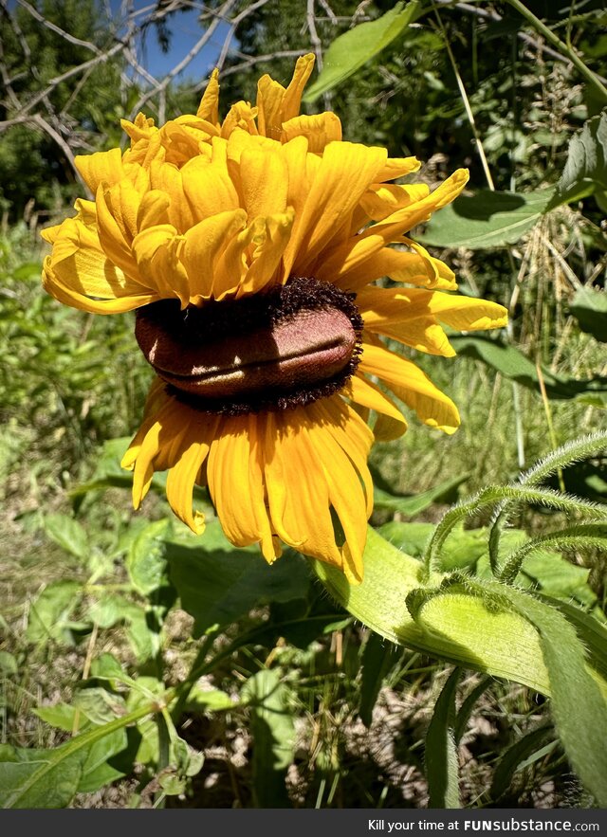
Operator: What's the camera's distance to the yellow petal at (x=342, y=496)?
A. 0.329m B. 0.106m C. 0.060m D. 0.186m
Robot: D
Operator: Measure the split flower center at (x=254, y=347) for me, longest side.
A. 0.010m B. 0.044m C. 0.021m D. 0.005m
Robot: B
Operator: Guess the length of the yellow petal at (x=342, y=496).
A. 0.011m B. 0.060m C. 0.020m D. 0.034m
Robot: D
